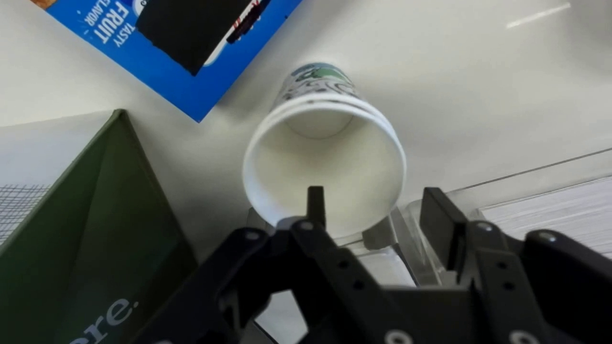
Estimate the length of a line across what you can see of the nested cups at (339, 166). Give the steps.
Actual size ≈ 9.0 cm
Edge pixels: (262, 121), (397, 200)
Apparent size = √((397 - 262)² + (200 - 121)²) = 156 px
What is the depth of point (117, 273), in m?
0.31
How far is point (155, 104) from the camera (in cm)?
30.0
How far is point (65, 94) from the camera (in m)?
0.30
